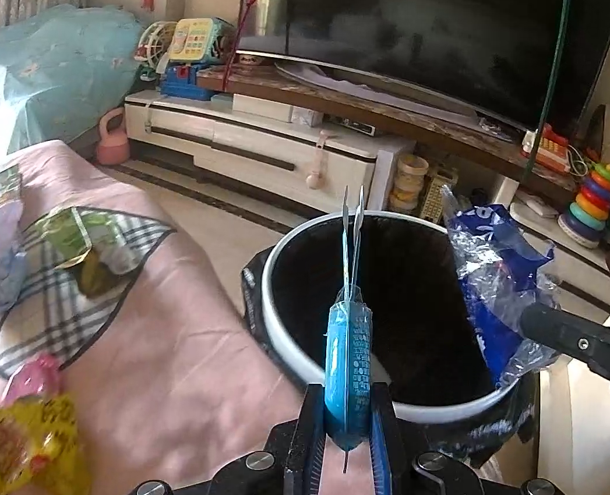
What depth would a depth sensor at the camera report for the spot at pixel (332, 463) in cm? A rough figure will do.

16 centimeters

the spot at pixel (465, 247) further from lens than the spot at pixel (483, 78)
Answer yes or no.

no

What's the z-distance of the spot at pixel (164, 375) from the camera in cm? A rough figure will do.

20 centimeters

